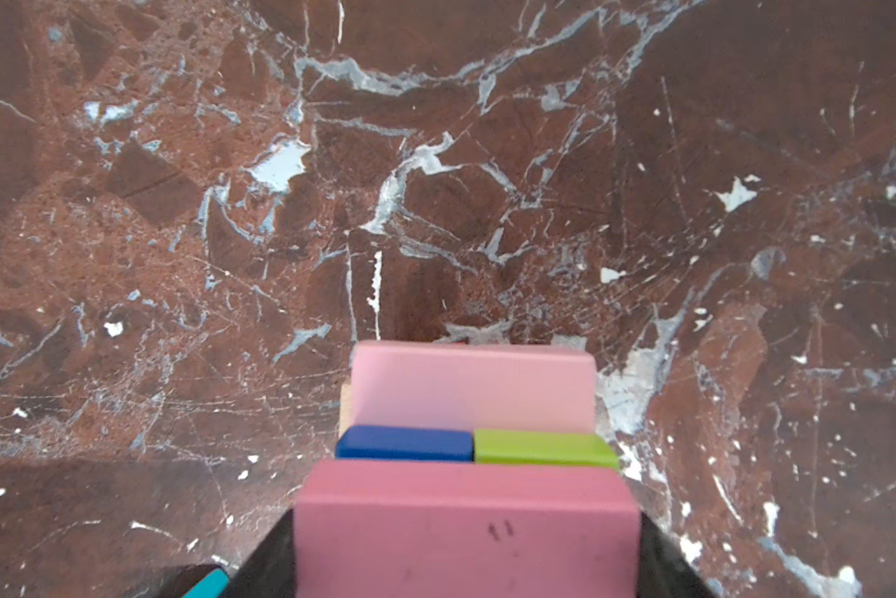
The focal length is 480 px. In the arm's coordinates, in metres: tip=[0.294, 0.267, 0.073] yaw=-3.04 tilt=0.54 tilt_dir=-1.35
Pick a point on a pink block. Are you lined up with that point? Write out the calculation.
Pink block: pixel (450, 560)
Spot straight below the gripper: (455, 531)
Offset right in the image ≈ 0.000 m
Offset up in the image ≈ 0.000 m
Image right, in the arm's axes = (cos(yaw), sin(yaw)) = (cos(-3.04), sin(-3.04)) = (-0.995, -0.101)
Image up, in the arm's axes = (-sin(yaw), cos(yaw)) = (0.101, -0.995)
Move = offset right × image right + offset up × image up = 0.000 × (-0.995, -0.101) + 0.000 × (0.101, -0.995) = (0.000, 0.000) m
Goal = tip + move = (0.294, 0.267) + (0.000, 0.000) = (0.294, 0.267) m
Length of the move = √(0.000² + 0.000²) = 0.000 m
Lined up (within 0.02 m)? 0.000 < 0.02, so yes
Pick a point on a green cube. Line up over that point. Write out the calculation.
Green cube: pixel (501, 446)
Spot straight below the gripper: (455, 531)
Offset right in the image ≈ 0.009 m
Offset up in the image ≈ 0.013 m
Image right, in the arm's axes = (cos(yaw), sin(yaw)) = (cos(-3.04), sin(-3.04)) = (-0.995, -0.101)
Image up, in the arm's axes = (-sin(yaw), cos(yaw)) = (0.101, -0.995)
Move = offset right × image right + offset up × image up = 0.009 × (-0.995, -0.101) + 0.013 × (0.101, -0.995) = (-0.008, -0.014) m
Goal = tip + move = (0.294, 0.267) + (-0.008, -0.014) = (0.286, 0.253) m
Length of the move = √((-0.008)² + (-0.014)²) = 0.016 m
Already lined up (within 0.02 m)? 0.016 < 0.02, so yes
